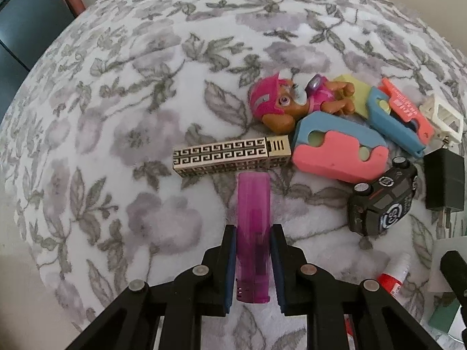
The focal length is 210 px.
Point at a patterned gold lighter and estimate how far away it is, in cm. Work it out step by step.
Pixel: (231, 157)
Edge pixels: (172, 162), (290, 150)
Apparent span = √((290 - 172)² + (162 - 150)²) = 119 px
Real span ≈ 8.0 cm
Distance = focal length · real span / apparent span = 210 · 8.0 / 119 = 14.1 cm
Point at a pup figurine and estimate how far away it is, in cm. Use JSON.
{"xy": [286, 103], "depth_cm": 13.4}
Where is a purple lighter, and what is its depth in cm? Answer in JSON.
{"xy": [253, 226], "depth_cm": 11.7}
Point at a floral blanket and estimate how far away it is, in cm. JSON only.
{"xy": [143, 87], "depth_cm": 17.7}
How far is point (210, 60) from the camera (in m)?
0.181
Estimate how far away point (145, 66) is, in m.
0.186
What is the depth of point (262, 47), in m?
0.184
